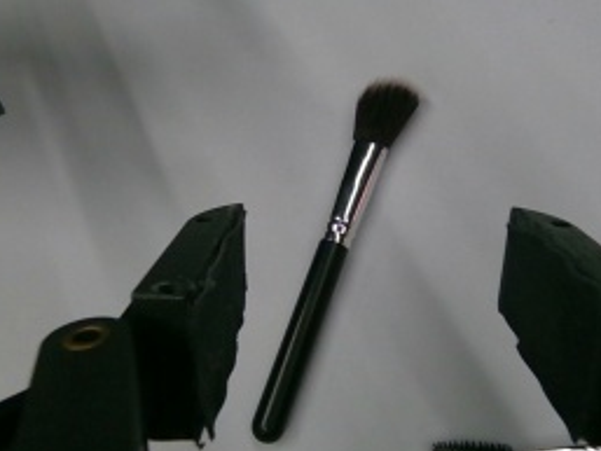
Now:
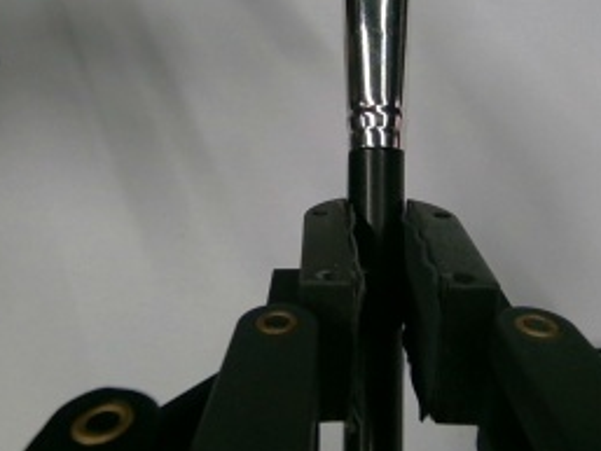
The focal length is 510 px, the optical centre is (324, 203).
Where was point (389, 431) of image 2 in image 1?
on the gripper
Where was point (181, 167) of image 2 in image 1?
hidden
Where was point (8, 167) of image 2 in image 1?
[22, 228]
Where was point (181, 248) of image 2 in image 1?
hidden
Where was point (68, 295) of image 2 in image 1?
hidden
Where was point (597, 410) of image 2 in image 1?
on the gripper
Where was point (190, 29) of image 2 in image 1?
[203, 87]
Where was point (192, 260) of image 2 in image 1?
hidden
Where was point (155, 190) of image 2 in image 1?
hidden
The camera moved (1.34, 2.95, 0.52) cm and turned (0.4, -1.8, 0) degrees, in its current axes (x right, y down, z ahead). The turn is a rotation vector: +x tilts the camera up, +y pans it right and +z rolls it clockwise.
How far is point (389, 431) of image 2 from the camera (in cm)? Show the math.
In image 1: it moves with the camera, so can't triangulate
Estimated depth: about 8.6 cm
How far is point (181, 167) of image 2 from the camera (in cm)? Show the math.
In image 1: hidden, so can't triangulate
Estimated depth: about 21.6 cm
